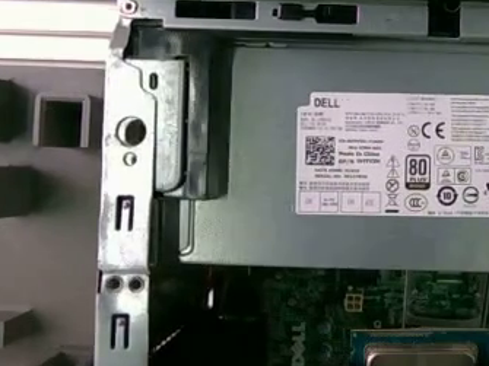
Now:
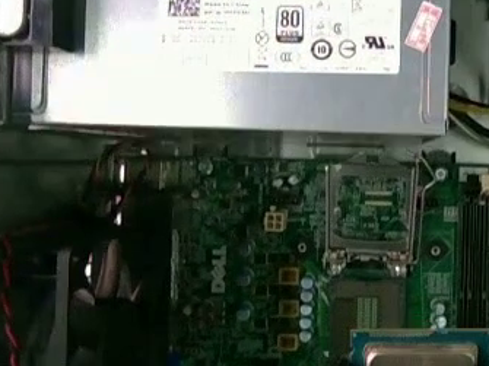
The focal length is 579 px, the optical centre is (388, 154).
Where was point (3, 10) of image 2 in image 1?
[162, 169]
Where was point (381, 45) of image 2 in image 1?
out of view
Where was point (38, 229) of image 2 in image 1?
[169, 345]
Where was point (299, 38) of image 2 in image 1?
[427, 185]
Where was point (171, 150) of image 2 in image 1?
hidden
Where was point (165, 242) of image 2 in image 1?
[263, 334]
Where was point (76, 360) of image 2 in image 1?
out of view
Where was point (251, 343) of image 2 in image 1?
out of view
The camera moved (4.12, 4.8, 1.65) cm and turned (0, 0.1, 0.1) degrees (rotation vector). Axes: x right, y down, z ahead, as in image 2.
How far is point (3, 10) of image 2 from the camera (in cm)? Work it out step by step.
Match in image 1: (162, 169)
Lens distortion: too large to triangulate
Estimated depth ≈ 17.1 cm
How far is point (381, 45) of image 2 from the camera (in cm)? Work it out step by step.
Match in image 1: out of view, so can't triangulate
Estimated depth ≈ 18.5 cm
